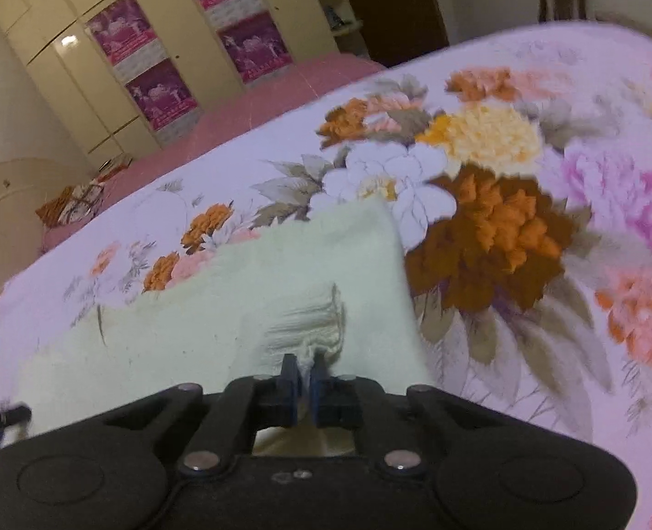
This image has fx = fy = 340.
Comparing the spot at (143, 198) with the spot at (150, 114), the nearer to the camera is the spot at (143, 198).
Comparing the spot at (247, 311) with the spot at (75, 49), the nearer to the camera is the spot at (247, 311).
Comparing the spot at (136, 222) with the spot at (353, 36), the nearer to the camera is the spot at (136, 222).
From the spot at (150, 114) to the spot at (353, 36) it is 1.74 meters.
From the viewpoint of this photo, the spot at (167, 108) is 2.13 meters away.
